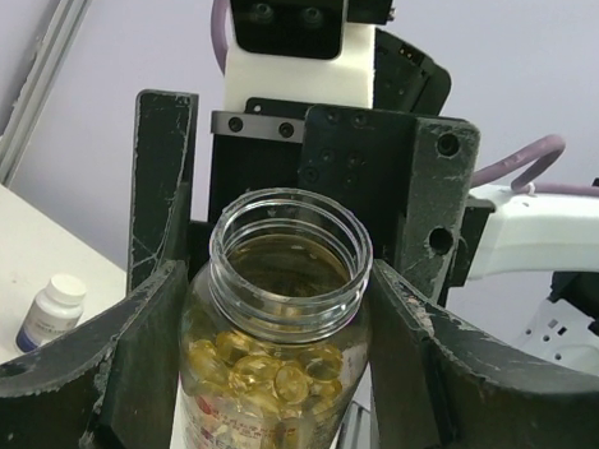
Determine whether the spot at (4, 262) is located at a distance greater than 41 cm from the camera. yes
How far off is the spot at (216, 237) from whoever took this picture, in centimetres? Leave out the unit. 10.7
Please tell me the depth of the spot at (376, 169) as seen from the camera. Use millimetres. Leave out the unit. 182
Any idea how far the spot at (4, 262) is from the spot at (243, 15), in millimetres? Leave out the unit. 596
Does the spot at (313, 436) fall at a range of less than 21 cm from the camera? yes
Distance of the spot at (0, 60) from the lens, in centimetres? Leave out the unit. 75.9
